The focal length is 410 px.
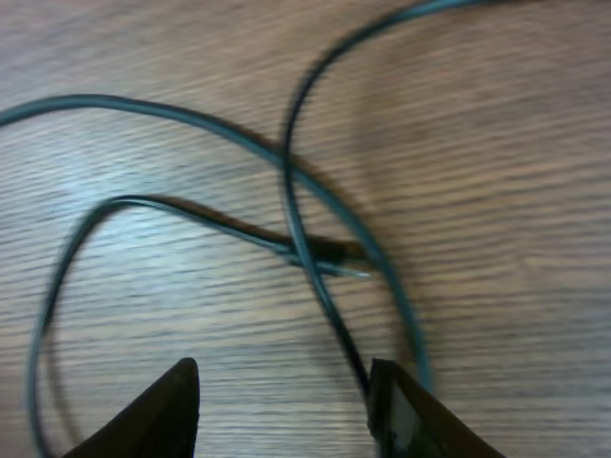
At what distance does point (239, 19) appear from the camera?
0.13 m

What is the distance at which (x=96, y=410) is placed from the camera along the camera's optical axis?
14.4 cm

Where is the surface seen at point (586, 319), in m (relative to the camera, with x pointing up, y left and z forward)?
(-0.023, -0.072, 0.108)

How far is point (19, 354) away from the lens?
15.1cm

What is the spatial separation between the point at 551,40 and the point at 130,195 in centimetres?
13.1

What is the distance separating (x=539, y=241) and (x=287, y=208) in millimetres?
69

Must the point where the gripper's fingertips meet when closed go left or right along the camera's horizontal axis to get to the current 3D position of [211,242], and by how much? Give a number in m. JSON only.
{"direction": "left", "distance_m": 0.026}

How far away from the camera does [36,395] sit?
5.90 inches

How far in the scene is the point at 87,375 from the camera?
14.4 cm

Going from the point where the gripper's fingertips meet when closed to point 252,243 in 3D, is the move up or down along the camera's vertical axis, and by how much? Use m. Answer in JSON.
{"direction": "up", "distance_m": 0.030}

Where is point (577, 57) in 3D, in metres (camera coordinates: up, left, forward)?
(0.043, -0.069, 0.106)

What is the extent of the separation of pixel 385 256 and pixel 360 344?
0.088ft

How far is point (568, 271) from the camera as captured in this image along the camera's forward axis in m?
0.11

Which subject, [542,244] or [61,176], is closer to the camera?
[542,244]

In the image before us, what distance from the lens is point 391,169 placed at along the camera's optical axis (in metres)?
0.12

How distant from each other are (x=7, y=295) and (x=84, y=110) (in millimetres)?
77

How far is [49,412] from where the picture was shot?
0.15 m

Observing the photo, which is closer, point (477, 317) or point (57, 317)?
point (477, 317)

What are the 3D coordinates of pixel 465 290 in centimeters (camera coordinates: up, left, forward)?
(-1.7, -4.4, 11.4)

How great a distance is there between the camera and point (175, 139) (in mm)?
133

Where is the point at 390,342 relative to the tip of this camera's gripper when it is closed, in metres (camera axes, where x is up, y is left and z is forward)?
(0.002, -0.028, 0.025)

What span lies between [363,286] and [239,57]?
79 millimetres

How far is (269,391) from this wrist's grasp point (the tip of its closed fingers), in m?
0.04

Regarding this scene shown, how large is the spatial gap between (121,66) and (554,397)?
16.4 centimetres

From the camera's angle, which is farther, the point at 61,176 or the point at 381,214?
the point at 61,176
